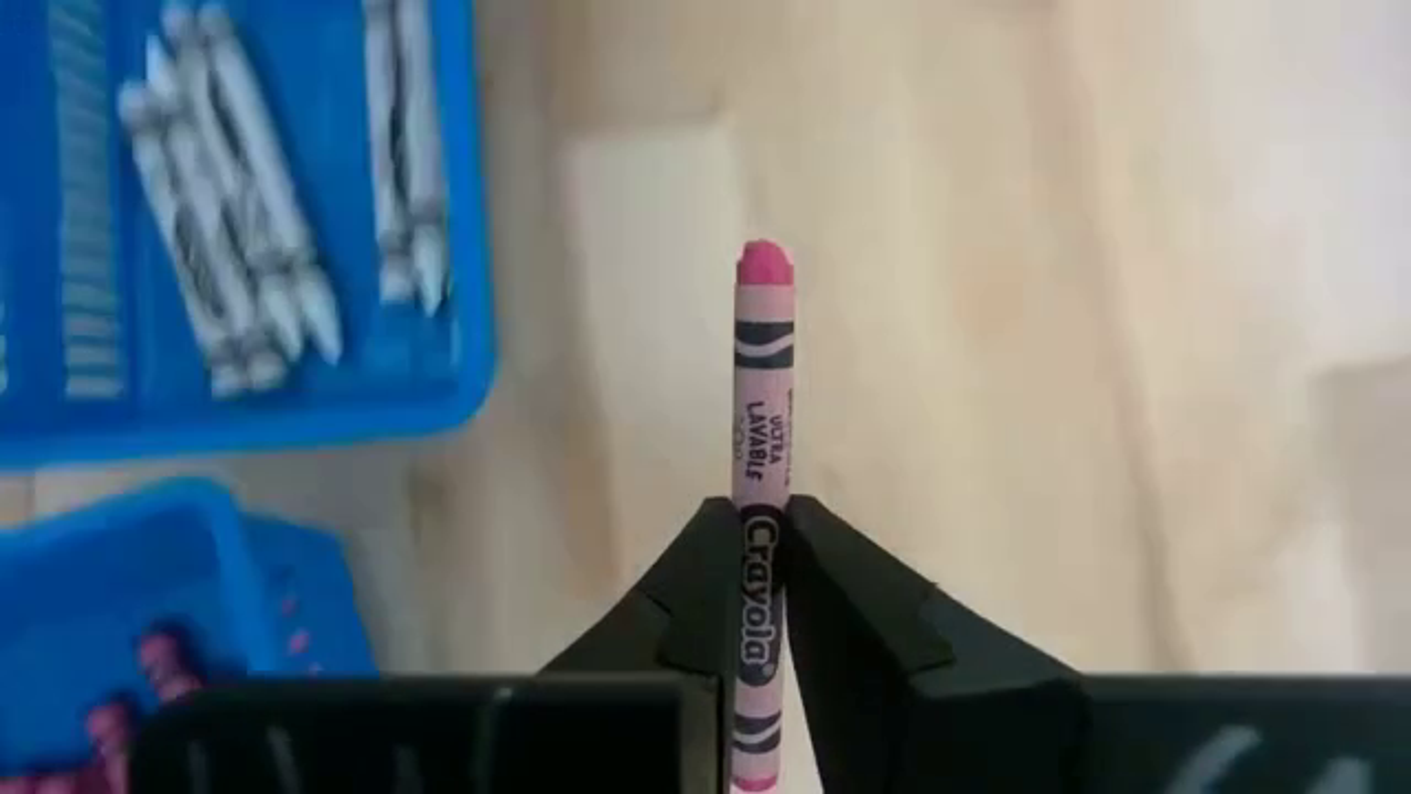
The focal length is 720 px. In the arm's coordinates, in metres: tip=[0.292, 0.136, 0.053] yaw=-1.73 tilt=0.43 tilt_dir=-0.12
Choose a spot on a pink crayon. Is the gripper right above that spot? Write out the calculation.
Pink crayon: at (759, 420)
Where the gripper would land: (749, 496)
Error right in the image: about -0.002 m
Error up in the image: about 0.015 m
Image right, in the arm's axes = (cos(yaw), sin(yaw)) = (cos(-1.73), sin(-1.73)) = (-0.159, -0.987)
Image up, in the arm's axes = (-sin(yaw), cos(yaw)) = (0.987, -0.159)
Move = error right * image right + error up * image up = -0.002 * (-0.159, -0.987) + 0.015 * (0.987, -0.159) = (0.015, 0.000) m
New position = tip + move = (0.292, 0.136) + (0.015, 0.000) = (0.307, 0.136) m
Distance to move = sqrt(0.015^2 + 0.000^2) = 0.015 m
Lined up (within 0.02 m)? 0.015 < 0.02, so yes
